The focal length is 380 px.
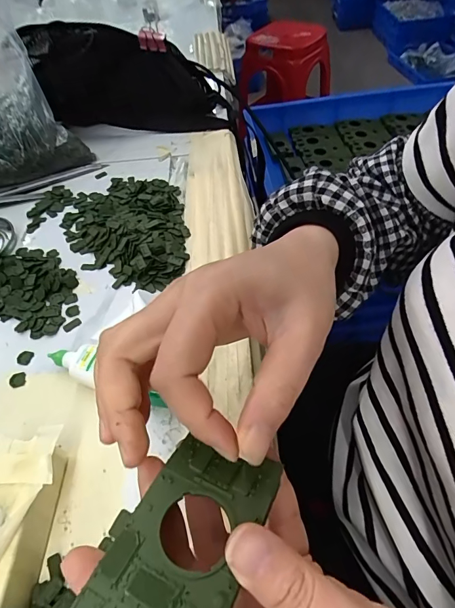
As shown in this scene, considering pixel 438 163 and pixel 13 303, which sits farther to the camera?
pixel 13 303

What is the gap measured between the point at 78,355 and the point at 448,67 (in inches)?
107.55

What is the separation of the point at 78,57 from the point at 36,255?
0.265 metres

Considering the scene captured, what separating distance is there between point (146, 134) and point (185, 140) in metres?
0.057

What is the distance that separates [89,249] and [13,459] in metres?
0.206

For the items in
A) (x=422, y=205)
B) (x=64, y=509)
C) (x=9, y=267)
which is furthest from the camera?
(x=9, y=267)

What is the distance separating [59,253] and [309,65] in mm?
1628

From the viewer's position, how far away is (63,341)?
11.66 inches

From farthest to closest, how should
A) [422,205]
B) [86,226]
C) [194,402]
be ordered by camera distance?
[86,226] → [422,205] → [194,402]

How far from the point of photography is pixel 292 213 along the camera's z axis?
0.253 meters

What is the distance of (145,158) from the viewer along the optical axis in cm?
46.9

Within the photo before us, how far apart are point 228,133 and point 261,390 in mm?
419

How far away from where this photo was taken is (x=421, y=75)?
2.285 meters

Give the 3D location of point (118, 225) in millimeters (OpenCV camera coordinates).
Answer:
(-103, -74, 361)

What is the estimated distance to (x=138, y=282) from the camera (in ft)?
1.081

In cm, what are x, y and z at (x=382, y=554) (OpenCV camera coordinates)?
(12.1, 19.5, 29.8)

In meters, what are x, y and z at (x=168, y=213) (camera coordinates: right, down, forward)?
(-0.059, -0.090, 0.380)

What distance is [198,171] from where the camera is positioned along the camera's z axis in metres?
0.432

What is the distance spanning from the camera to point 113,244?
1.157 ft

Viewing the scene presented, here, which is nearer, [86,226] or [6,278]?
[6,278]

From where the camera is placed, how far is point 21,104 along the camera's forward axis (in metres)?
0.415

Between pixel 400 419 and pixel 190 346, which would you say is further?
pixel 400 419

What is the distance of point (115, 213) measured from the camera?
380 millimetres
